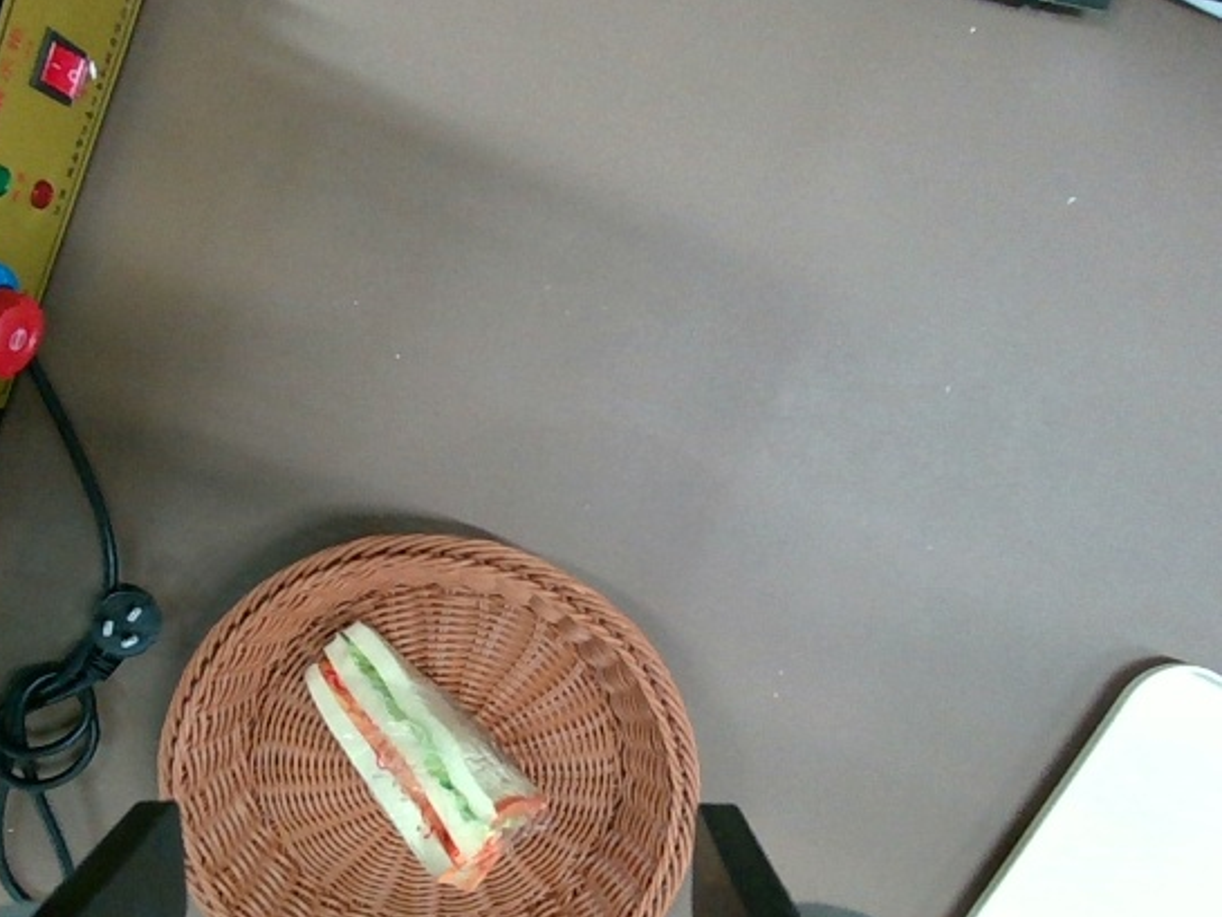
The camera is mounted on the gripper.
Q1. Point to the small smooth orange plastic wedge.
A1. not visible

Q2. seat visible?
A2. no

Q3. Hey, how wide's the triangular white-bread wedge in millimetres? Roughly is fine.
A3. ~58 mm

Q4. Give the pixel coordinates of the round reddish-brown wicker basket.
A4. (615,662)

